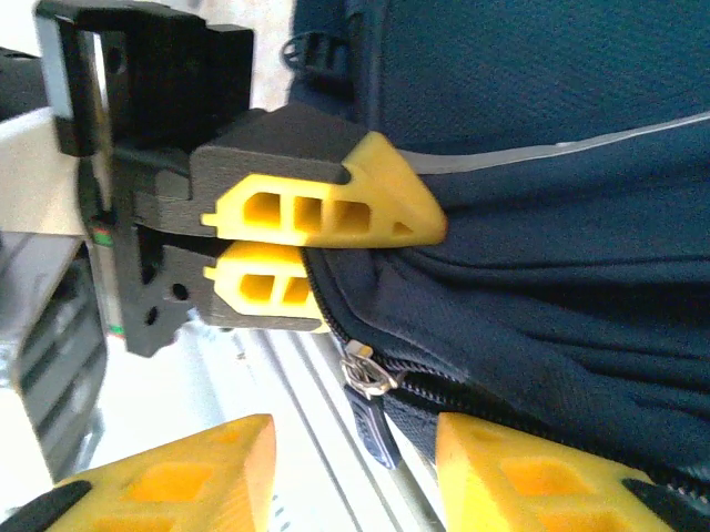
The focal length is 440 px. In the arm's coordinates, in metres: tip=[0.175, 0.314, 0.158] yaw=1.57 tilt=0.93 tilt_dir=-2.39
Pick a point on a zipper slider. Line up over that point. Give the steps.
Zipper slider: at (368, 379)
Spot straight below the gripper: (388, 428)
Offset right in the image ≈ 0.001 m
Offset up in the image ≈ 0.012 m
Image right, in the arm's axes = (cos(yaw), sin(yaw)) = (cos(1.57), sin(1.57)) = (0.001, 1.000)
Image up, in the arm's axes = (-sin(yaw), cos(yaw)) = (-1.000, 0.001)
Move = offset right · image right + offset up · image up = 0.001 · (0.001, 1.000) + 0.012 · (-1.000, 0.001) = (-0.012, 0.001) m
Target = tip + move = (0.175, 0.314) + (-0.012, 0.001) = (0.163, 0.315) m
Distance to move = √((-0.012)² + 0.001²) = 0.012 m
Lined up before the move (within 0.02 m)? 0.012 < 0.02, so yes
